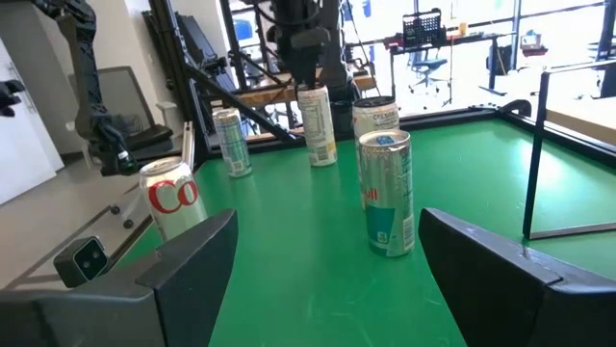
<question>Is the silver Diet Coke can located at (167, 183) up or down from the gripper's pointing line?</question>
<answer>down</answer>
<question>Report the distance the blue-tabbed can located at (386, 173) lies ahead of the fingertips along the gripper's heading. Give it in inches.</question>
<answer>around 8.1 inches</answer>
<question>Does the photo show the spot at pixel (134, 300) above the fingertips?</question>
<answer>no</answer>
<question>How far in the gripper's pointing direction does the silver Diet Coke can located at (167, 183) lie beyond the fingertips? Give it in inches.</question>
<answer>around 9.9 inches</answer>
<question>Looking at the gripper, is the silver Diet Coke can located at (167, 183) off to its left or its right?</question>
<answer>left</answer>
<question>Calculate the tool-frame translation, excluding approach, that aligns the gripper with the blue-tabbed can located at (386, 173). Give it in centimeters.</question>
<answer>right 7.1 centimeters, down 5.7 centimeters</answer>
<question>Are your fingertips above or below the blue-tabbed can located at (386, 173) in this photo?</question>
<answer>below</answer>
